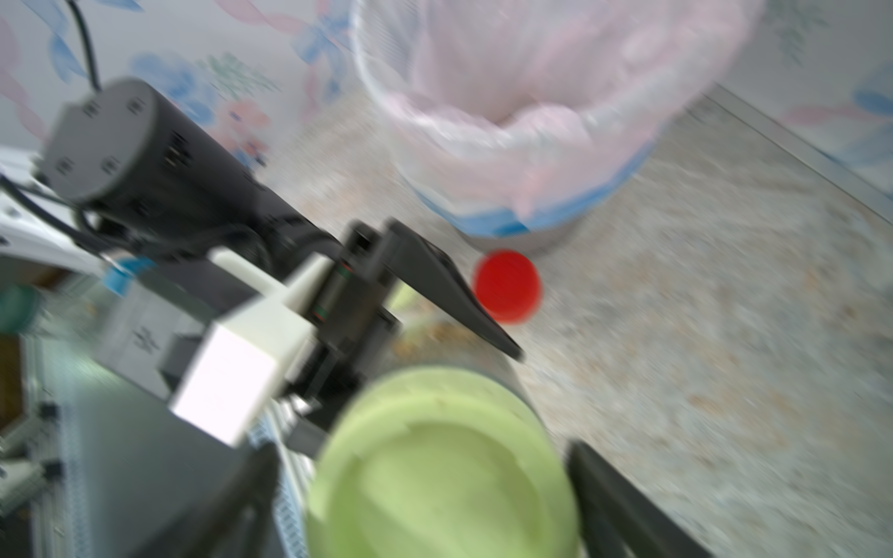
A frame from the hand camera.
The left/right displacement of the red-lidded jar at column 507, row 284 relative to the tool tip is eighty-one millimetres right.
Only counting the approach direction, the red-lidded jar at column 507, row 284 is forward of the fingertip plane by two hundred twenty-seven millimetres.
